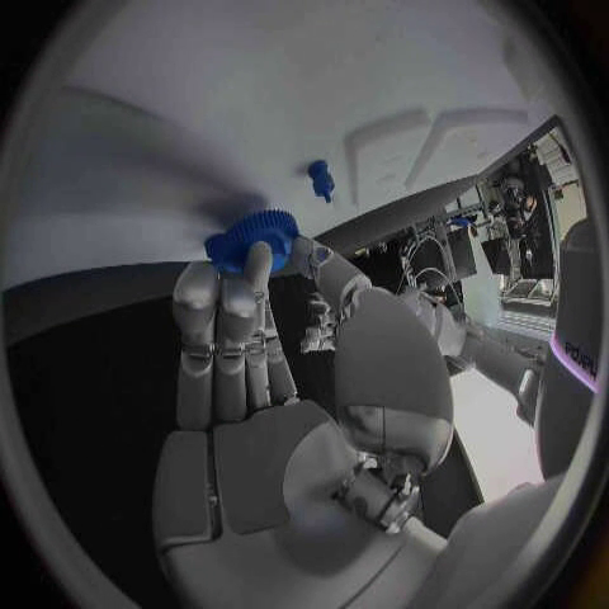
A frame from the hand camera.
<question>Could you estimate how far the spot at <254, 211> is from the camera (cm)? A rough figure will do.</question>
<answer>12</answer>
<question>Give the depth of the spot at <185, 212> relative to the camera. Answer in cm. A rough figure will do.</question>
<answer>8</answer>
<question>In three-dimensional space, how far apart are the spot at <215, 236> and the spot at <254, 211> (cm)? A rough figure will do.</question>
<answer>4</answer>
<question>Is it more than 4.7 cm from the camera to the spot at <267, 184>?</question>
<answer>yes</answer>
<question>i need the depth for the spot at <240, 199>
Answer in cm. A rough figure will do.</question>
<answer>10</answer>
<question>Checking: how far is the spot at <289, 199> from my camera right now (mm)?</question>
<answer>129</answer>
